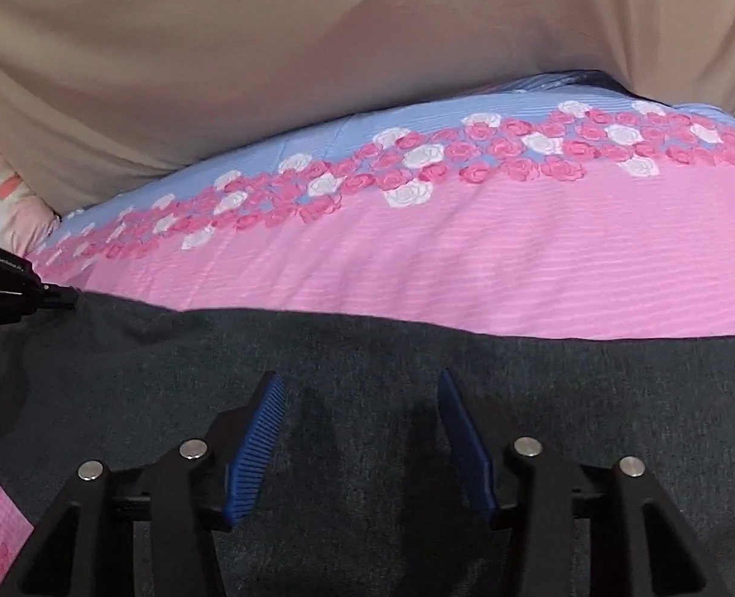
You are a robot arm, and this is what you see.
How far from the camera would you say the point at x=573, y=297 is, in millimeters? approximately 168 mm
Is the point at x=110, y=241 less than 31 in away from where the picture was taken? yes
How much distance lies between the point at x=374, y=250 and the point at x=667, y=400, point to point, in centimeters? approximately 18.8 cm
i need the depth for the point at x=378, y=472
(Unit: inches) approximately 5.1 in
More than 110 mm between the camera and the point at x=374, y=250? yes
